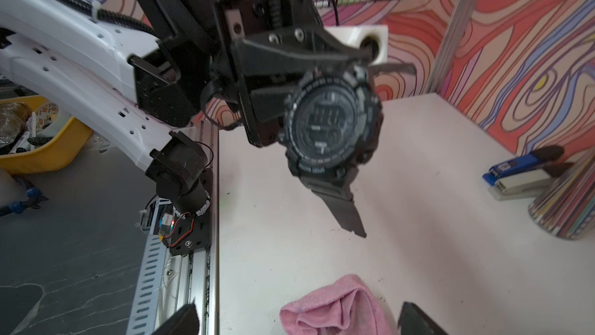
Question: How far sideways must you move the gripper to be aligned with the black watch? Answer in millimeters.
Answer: 13 millimeters to the right

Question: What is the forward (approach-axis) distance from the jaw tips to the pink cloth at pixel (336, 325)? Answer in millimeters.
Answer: about 120 millimeters

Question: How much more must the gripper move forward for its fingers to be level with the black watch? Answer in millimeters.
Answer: about 50 millimeters

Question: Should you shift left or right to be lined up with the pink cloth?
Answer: right

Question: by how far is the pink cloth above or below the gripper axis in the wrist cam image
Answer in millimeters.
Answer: 185 millimeters down

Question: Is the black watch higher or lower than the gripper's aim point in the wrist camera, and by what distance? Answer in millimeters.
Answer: 59 millimeters up

